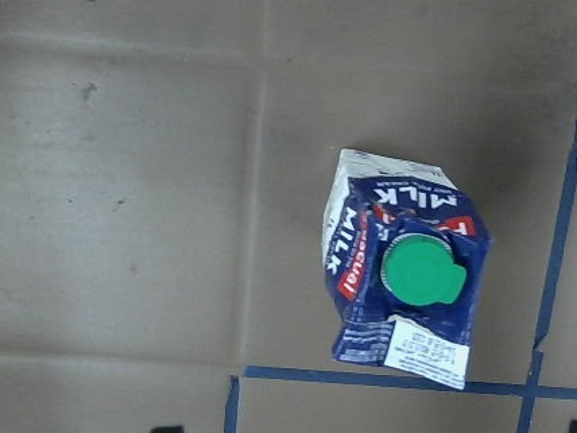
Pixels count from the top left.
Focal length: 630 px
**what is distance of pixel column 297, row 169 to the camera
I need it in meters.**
about 0.452 meters

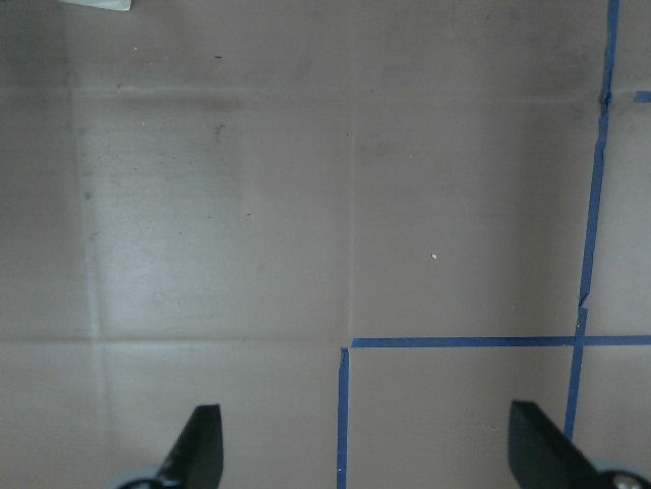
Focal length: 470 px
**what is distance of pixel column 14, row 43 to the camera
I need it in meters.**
about 0.406 meters

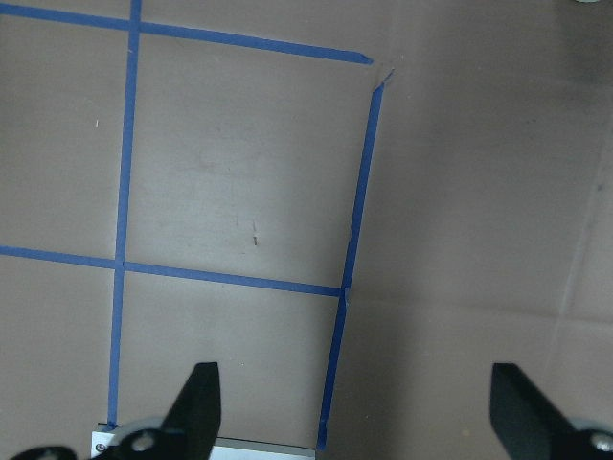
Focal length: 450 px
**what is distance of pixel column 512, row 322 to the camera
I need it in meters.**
about 0.486 meters

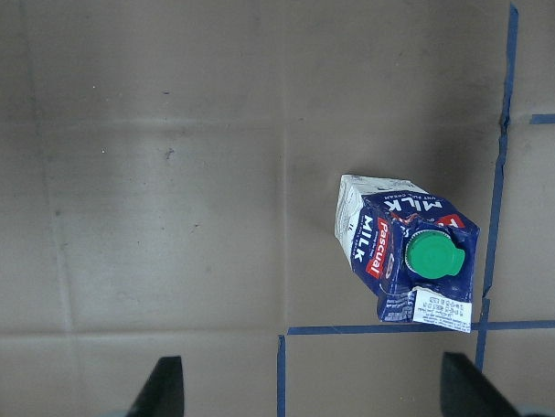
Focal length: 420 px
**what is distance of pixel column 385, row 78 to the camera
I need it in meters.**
about 0.428 meters

